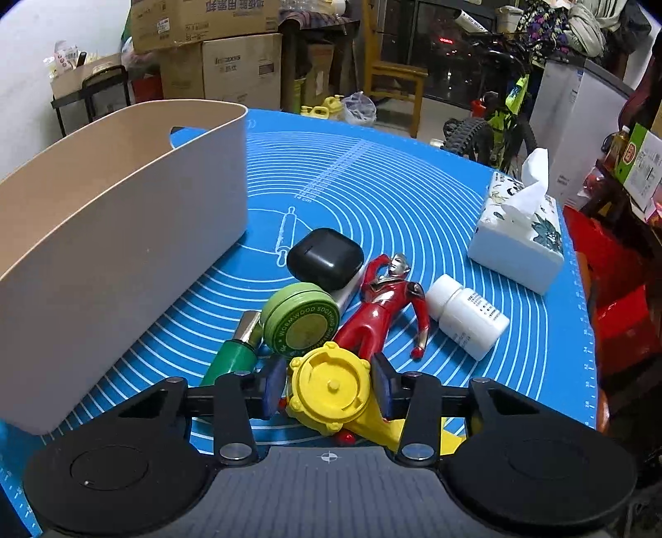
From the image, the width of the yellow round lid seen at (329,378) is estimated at 4.4 centimetres.
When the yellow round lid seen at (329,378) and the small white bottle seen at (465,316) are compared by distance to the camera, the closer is the yellow round lid.
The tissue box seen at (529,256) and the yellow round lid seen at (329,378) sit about 21.5 centimetres from each other.
